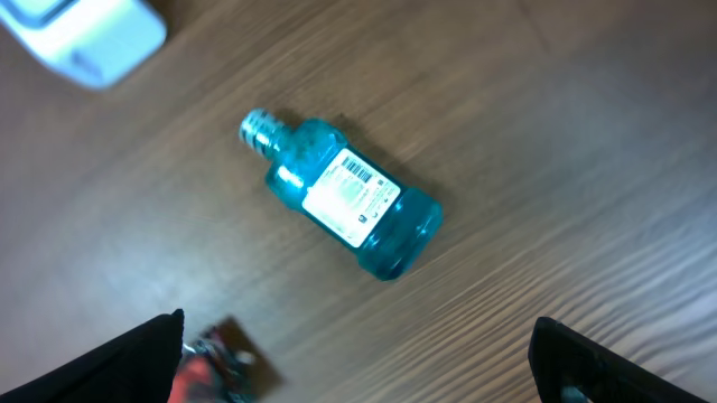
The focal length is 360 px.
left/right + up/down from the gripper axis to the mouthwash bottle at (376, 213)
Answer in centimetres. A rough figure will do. Right by 2 cm / down by 5 cm
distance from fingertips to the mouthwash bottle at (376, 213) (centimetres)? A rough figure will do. Approx. 19 cm
